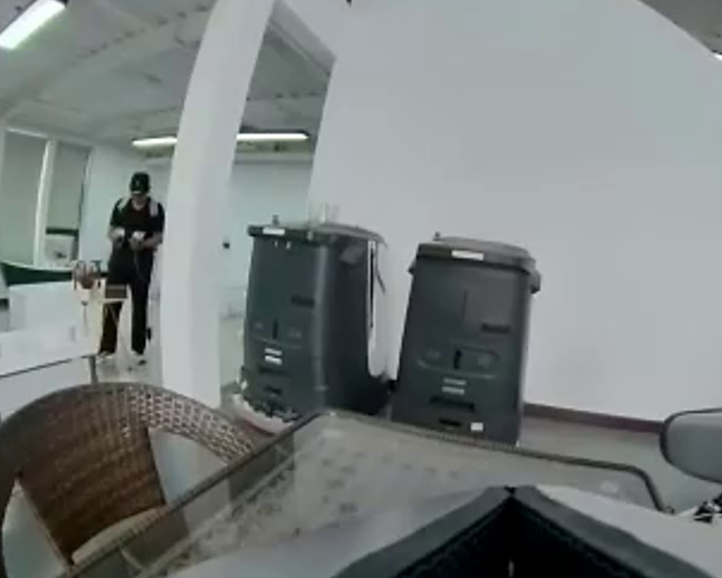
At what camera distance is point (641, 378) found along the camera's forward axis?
1.682 meters

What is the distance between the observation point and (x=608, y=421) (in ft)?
5.776

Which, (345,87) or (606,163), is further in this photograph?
(345,87)

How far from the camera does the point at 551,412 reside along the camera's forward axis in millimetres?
1924

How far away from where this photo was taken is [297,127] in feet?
14.209

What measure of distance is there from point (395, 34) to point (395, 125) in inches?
26.95

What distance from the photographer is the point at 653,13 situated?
1.517m

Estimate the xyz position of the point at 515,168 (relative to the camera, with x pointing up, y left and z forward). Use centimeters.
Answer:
(74.1, -86.7, 196.0)

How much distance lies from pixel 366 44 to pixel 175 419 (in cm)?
254.9

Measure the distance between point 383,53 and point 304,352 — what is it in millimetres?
1992

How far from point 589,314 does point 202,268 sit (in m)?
2.110

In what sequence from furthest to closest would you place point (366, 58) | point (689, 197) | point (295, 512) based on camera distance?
1. point (366, 58)
2. point (689, 197)
3. point (295, 512)

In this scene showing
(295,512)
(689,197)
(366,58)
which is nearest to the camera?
(295,512)

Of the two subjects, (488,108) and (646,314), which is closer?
(646,314)

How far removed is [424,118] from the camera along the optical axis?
2185 mm

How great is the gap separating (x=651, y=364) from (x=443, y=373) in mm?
1397

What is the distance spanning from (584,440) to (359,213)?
1971 mm

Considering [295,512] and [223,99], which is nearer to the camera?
[295,512]

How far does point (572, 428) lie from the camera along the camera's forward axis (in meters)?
1.788

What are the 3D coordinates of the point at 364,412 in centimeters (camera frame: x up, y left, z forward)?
(-65.1, 0.3, 191.8)

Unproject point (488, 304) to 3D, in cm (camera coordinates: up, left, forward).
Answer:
(-5.9, -49.8, 137.2)

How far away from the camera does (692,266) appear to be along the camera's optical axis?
4.998ft

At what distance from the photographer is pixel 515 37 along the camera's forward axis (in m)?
1.917
